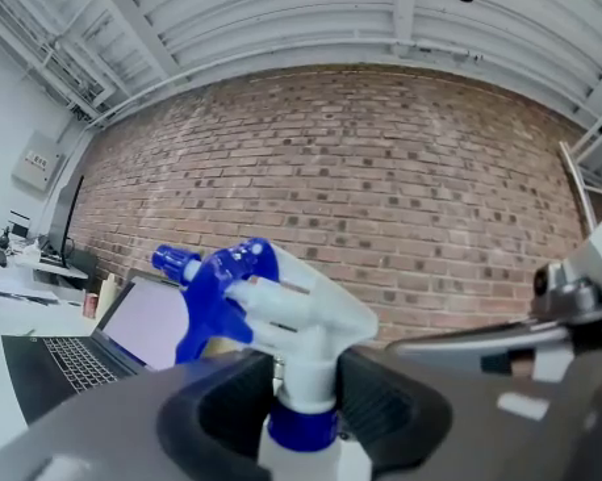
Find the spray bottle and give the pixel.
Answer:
(296,305)

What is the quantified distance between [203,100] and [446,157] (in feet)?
4.883

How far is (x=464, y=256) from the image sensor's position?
1.861 ft

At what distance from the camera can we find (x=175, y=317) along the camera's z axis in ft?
1.288

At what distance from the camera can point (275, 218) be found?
72.2 cm

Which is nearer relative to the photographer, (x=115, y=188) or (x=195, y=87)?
(x=115, y=188)

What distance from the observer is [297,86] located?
0.993 metres

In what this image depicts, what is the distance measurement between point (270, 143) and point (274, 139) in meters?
0.028

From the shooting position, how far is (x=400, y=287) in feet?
1.884

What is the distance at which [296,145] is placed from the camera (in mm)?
829

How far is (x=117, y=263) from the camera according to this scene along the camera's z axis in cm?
80.0

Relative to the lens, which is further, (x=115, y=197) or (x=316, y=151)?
(x=115, y=197)

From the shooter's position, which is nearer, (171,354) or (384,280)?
(171,354)

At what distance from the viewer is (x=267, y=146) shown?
2.804 feet

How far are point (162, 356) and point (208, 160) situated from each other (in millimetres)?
875

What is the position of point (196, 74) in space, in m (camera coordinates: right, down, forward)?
(-0.851, -1.386, 1.253)

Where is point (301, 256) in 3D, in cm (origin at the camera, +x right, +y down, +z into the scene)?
(0.2, 5.5, 65.6)

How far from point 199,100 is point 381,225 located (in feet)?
4.766
